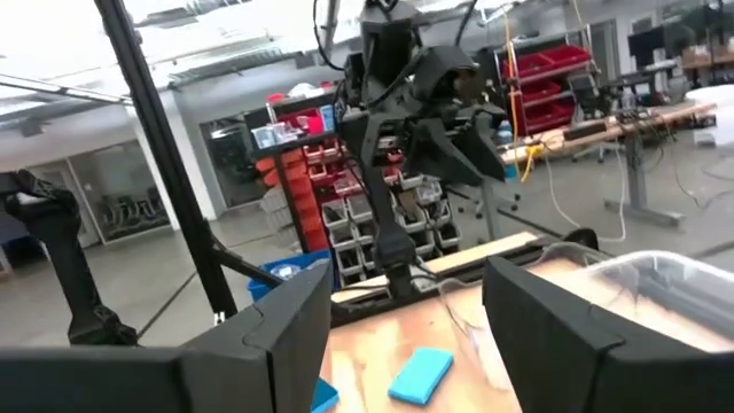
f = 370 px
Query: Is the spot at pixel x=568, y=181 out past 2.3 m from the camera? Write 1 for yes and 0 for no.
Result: 1
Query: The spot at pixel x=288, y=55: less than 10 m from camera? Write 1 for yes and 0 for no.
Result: 1
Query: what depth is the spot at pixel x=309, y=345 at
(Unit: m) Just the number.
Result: 0.08
